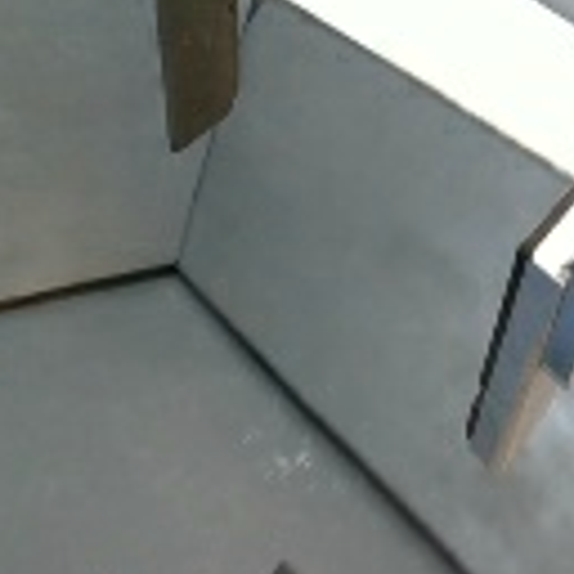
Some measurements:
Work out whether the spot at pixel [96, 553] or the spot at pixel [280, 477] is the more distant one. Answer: the spot at pixel [280, 477]
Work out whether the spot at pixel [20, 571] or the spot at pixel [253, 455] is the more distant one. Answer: the spot at pixel [253, 455]
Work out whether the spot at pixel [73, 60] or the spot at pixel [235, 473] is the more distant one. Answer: the spot at pixel [73, 60]
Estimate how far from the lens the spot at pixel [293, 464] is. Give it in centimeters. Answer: 43.4cm
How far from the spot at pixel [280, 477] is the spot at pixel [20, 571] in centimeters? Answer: 15.9cm
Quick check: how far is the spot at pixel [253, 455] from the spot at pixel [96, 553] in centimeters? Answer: 11.9cm
